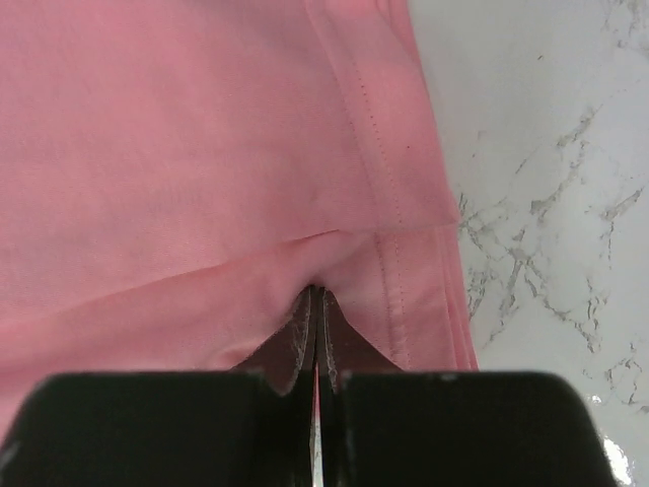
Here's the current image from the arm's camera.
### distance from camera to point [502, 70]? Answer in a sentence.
In camera coordinates, point [502, 70] has a depth of 13.6 cm.

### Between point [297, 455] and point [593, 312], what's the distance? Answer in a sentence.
The distance separating point [297, 455] and point [593, 312] is roughly 14.5 cm.

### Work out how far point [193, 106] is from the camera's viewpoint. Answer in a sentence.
In camera coordinates, point [193, 106] has a depth of 13.7 cm.

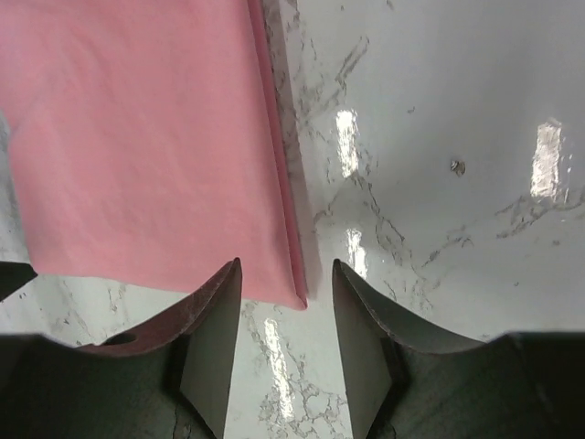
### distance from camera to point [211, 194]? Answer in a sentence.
In camera coordinates, point [211, 194] has a depth of 18.5 cm.

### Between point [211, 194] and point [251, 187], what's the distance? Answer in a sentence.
The distance separating point [211, 194] and point [251, 187] is roughly 2.7 cm.

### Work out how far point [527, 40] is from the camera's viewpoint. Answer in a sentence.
In camera coordinates, point [527, 40] has a depth of 10.8 cm.

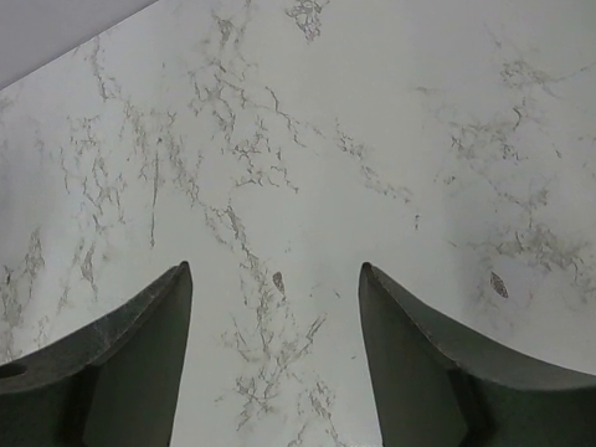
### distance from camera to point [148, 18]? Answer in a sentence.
In camera coordinates, point [148, 18] has a depth of 48.2 cm.

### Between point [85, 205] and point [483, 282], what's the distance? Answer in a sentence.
The distance separating point [85, 205] and point [483, 282] is roughly 34.2 cm.

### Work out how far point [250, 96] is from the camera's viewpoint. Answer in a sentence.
In camera coordinates, point [250, 96] has a depth of 37.5 cm.

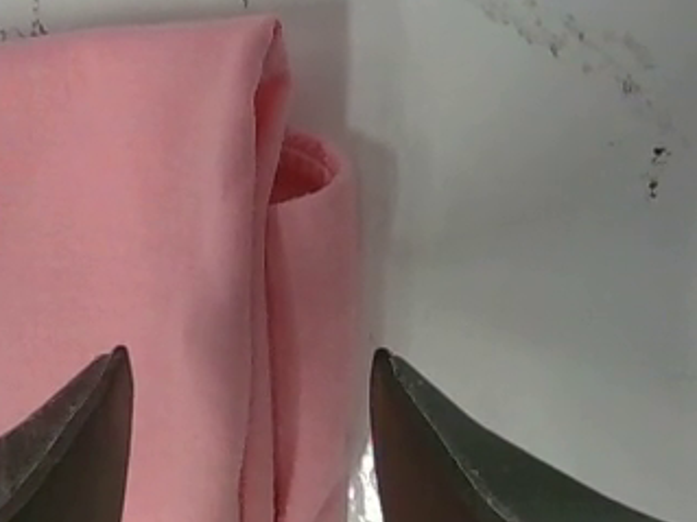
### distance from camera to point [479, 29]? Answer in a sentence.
In camera coordinates, point [479, 29] has a depth of 15.8 cm.

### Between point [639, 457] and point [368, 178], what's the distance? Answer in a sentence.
The distance separating point [639, 457] and point [368, 178] is roughly 7.2 cm.

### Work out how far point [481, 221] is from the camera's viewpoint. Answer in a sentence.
In camera coordinates, point [481, 221] has a depth of 16.4 cm.

